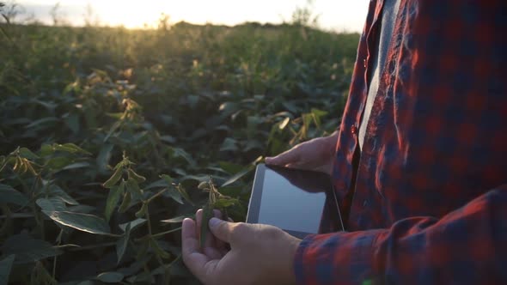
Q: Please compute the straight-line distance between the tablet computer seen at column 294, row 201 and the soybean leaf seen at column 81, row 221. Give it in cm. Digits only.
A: 38.1
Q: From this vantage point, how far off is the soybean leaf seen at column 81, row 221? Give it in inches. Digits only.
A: 49.4
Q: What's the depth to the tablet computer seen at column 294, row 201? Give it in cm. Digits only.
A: 138.6
